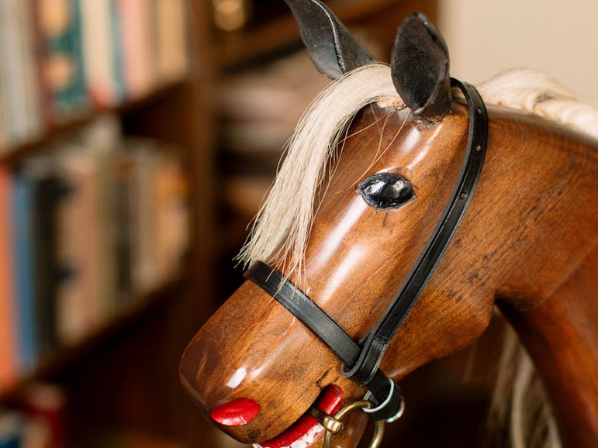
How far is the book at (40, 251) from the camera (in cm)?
135.9
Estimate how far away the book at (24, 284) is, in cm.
133.6
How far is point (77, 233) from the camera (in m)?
1.418
